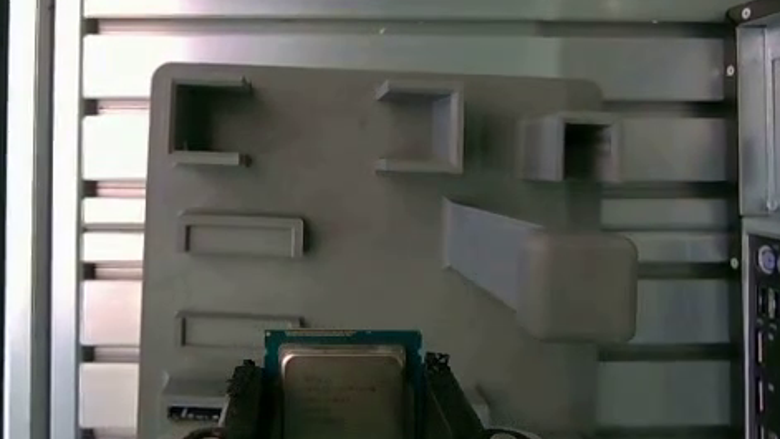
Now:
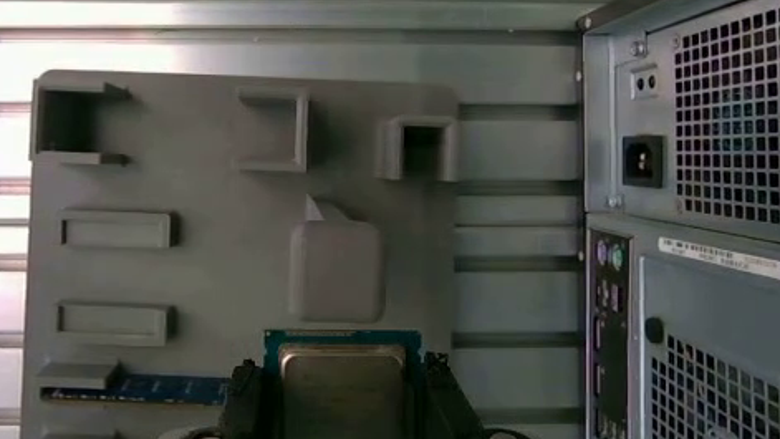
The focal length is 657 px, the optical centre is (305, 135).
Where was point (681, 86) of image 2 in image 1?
out of view
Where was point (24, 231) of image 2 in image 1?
[137, 236]
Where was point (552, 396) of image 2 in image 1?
[698, 412]
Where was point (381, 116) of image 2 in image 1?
[525, 114]
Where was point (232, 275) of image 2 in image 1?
[364, 284]
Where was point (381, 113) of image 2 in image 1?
[525, 110]
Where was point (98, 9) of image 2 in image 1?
out of view
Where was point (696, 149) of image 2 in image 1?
out of view
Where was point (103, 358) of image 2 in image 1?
[226, 374]
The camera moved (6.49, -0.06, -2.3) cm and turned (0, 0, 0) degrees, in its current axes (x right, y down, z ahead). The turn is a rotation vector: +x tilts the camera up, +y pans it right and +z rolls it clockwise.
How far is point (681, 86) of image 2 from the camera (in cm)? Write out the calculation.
Same point in image 1: out of view, so can't triangulate
Estimated depth ≈ 27.4 cm
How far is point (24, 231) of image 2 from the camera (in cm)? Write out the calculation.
Same point in image 1: (137, 236)
Lens distortion: small
With the camera's turn undone = (137, 236) rotated by (0, 0, 0) degrees = (137, 236)
Shift in x = 137 − 24 = 113 px
Pixels from centre = 137 − 305 = -168 px
Depth = (focal length × move right − pixels from centre × move ahead) / shift = (657 × 6.49 − (-168) × (-2.3)) / 113 = (4263.93 − 386.4) / 113 = 3877.53 / 113 = 34.3 cm
